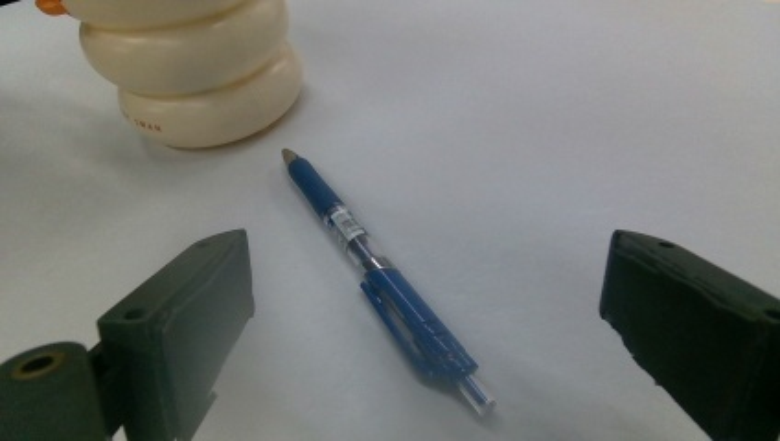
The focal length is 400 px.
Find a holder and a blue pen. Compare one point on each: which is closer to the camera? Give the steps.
Holder: pixel (194, 78), depth ~ 18.4 cm
Blue pen: pixel (387, 280), depth ~ 14.0 cm
Depths: 14.0 < 18.4
Answer: blue pen
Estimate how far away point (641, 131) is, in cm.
20.0
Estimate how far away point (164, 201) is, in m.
0.193
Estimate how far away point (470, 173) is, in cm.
18.9
